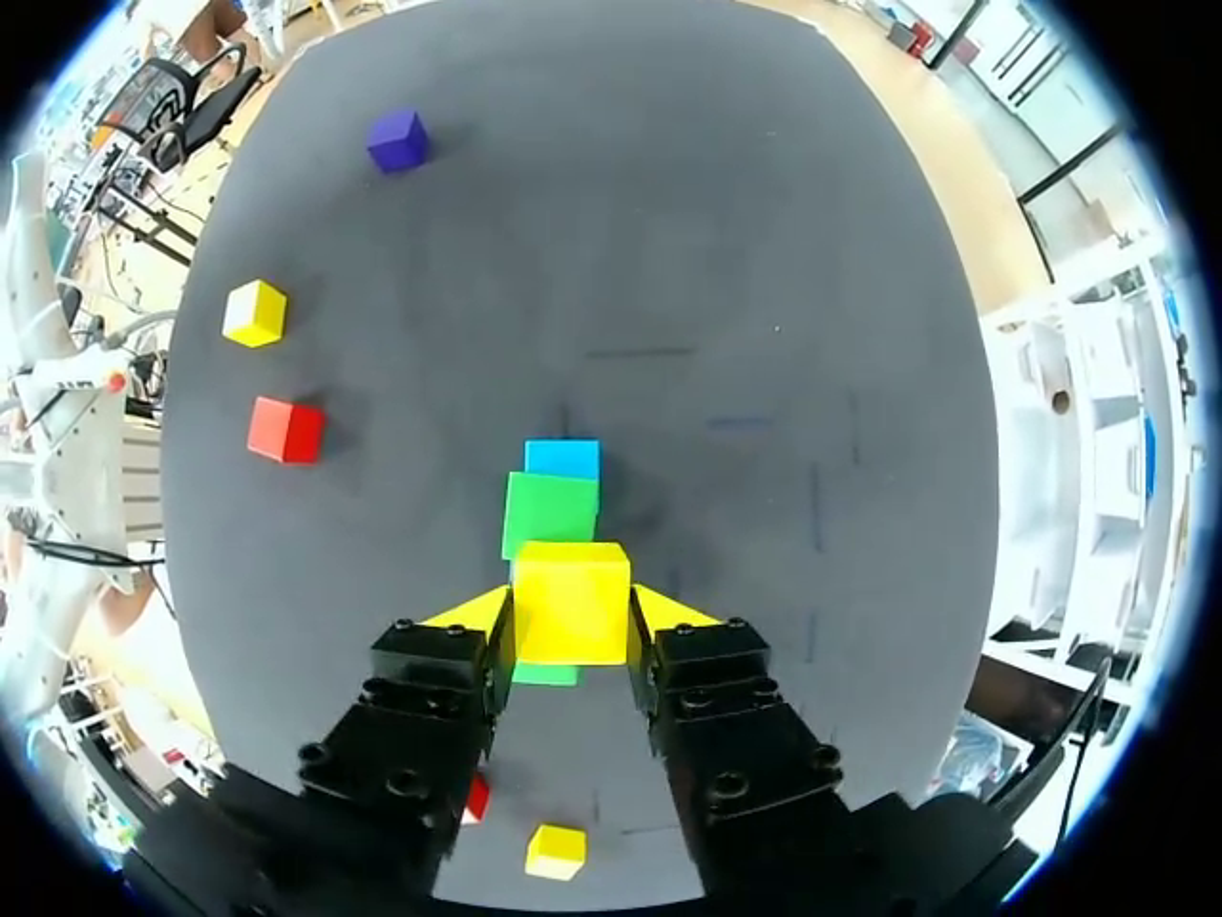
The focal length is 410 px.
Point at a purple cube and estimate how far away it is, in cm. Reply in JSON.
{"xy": [396, 144], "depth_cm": 17.7}
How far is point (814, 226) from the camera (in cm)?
19.8
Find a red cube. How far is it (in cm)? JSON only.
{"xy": [287, 430], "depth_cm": 15.9}
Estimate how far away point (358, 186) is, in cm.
20.0
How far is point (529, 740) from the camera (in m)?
0.178
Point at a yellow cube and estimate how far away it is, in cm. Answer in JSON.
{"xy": [256, 306], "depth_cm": 16.4}
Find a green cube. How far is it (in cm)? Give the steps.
Position in the image: (548, 507)
Opposite edges: (504, 515), (593, 523)
Size in the image = √((593 - 504)² + (523 - 515)²) = 89 px
True size ≈ 2.9 cm
Distance from the camera = focal length × true size / size in the image = 410 × 2.9 / 89 = 13.4 cm
